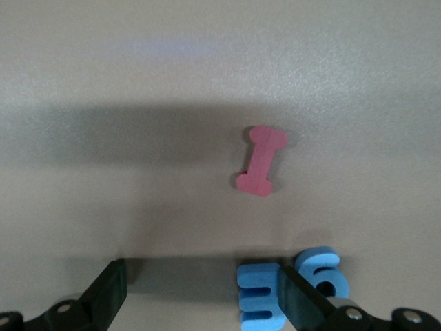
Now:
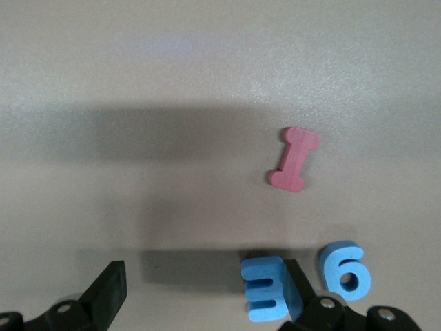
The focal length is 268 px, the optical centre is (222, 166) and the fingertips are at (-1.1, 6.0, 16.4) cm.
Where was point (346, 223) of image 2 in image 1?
[320, 228]
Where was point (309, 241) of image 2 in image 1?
[282, 248]
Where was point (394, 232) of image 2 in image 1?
[372, 236]
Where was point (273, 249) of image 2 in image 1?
[249, 257]
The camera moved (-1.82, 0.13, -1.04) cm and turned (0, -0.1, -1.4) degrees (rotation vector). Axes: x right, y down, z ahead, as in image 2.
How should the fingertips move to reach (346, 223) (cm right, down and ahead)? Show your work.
Match in image 1: (320, 228)
Lens distortion: small
With the camera's turn undone = (320, 228) rotated by (0, 0.1, 1.4) degrees = (319, 230)
Parallax in x = 319 - 346 = -27 px
Pixels from centre = 319 - 222 = 97 px
Depth = (focal length * move right - pixels from centre * move ahead) / parallax = (268 * (-1.82) - 97 * (-1.04)) / (-27) = (-487.76 - (-100.88)) / (-27) = -386.88 / (-27) = 14.3 cm
Right of the camera = (x - centre x) * depth / focal length = (346 - 222) * 14.3 / 268 = 6.6 cm
Down from the camera = (y - centre y) * depth / focal length = (223 - 166) * 14.3 / 268 = 3.0 cm
Offset = (right, down, depth) - fingertips = (6.6, 3.0, 14.3) - (-1.1, 6.0, 16.4) = (7.7, -3.0, -2.1) cm
Between the fingers? no
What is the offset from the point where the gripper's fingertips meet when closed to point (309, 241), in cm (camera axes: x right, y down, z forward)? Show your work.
Match in image 1: (282, 248)
Lens distortion: small
With the camera's turn undone = (282, 248) rotated by (0, 0.1, 1.4) degrees = (280, 249)
Parallax in x = 280 - 309 = -29 px
Pixels from centre = 280 - 222 = 58 px
Depth = (focal length * move right - pixels from centre * move ahead) / parallax = (268 * (-1.82) - 58 * (-1.04)) / (-29) = (-487.76 - (-60.32)) / (-29) = -427.44 / (-29) = 14.7 cm
Right of the camera = (x - centre x) * depth / focal length = (309 - 222) * 14.7 / 268 = 4.8 cm
Down from the camera = (y - centre y) * depth / focal length = (241 - 166) * 14.7 / 268 = 4.1 cm
Offset = (right, down, depth) - fingertips = (4.8, 4.1, 14.7) - (-1.1, 6.0, 16.4) = (5.9, -1.9, -1.7) cm
Between the fingers? no
